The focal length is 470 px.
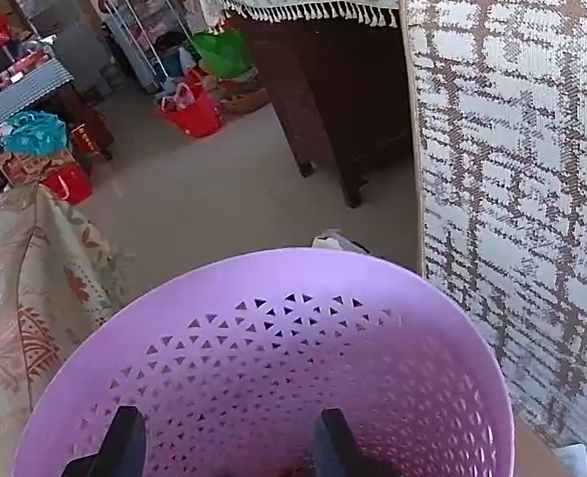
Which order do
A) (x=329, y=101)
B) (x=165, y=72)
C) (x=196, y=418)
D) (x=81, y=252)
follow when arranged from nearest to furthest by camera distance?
(x=196, y=418), (x=81, y=252), (x=329, y=101), (x=165, y=72)

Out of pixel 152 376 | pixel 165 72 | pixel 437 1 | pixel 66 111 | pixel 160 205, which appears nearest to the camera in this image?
pixel 152 376

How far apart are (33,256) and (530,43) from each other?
0.474 m

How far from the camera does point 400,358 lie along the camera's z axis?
0.232 metres

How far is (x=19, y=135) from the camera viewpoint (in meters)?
2.191

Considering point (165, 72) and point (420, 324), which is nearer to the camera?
point (420, 324)

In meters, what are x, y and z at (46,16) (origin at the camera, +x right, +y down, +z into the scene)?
(-2.470, -2.445, 3.991)

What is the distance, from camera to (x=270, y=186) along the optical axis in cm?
190.3

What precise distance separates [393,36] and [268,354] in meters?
1.350

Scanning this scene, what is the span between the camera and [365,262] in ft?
0.711

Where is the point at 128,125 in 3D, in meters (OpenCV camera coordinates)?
(-1.256, -0.910, 3.393)

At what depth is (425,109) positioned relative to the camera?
1.404 ft

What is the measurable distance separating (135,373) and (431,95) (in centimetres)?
35.0

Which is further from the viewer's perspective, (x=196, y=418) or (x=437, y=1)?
(x=437, y=1)

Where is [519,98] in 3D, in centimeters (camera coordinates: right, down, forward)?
(17.7, -11.2, 32.0)

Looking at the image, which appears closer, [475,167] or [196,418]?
[196,418]

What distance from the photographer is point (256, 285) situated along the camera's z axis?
0.820 ft

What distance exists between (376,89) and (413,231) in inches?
18.42

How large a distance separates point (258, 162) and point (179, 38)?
7.200ft

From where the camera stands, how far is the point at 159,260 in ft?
5.756

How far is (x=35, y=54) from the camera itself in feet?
8.234

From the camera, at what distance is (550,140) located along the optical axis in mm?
310

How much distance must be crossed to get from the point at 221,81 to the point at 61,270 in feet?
8.480
